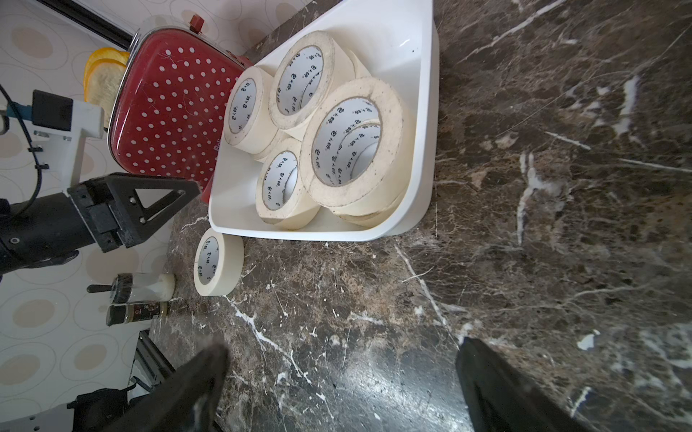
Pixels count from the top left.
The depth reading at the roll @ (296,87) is 33 cm.
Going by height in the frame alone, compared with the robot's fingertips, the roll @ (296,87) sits higher.
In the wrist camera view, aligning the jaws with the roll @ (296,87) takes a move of 7 cm left and 9 cm up.
